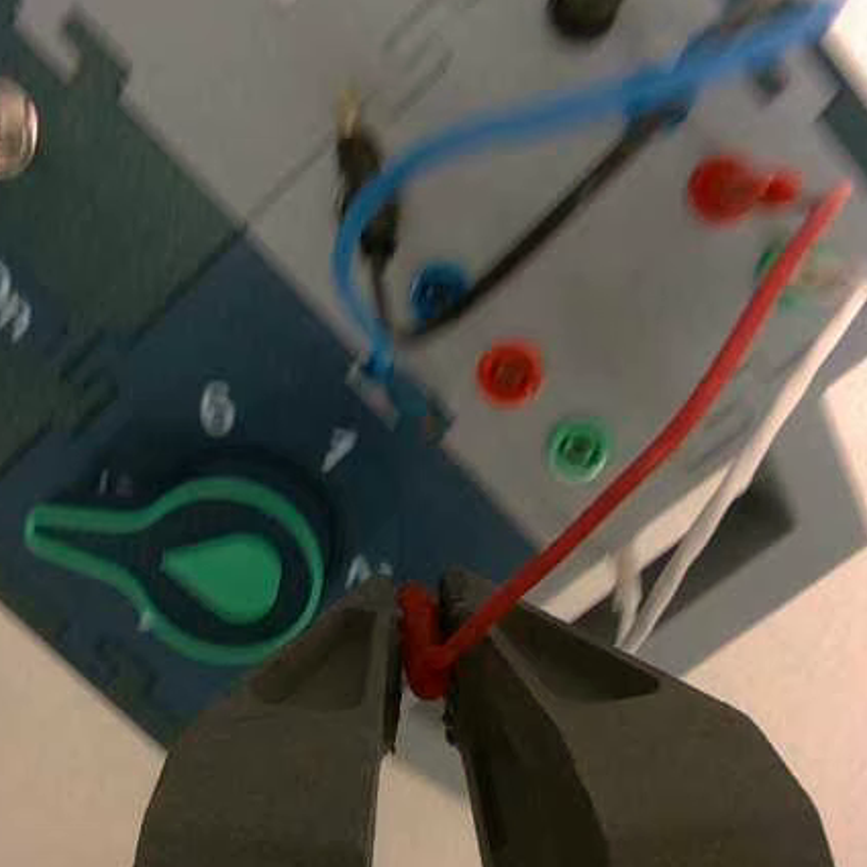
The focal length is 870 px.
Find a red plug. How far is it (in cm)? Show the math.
Pixel: (729, 188)
Endpoints: (688, 189), (800, 189)
Apparent span = 800 - 688 = 112 px
True span ≈ 2.2 cm
Depth = focal length * true span / apparent span = 870 * 2.2 / 112 = 17.1 cm
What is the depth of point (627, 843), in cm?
7.0
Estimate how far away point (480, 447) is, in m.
0.20
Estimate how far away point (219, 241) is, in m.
0.19
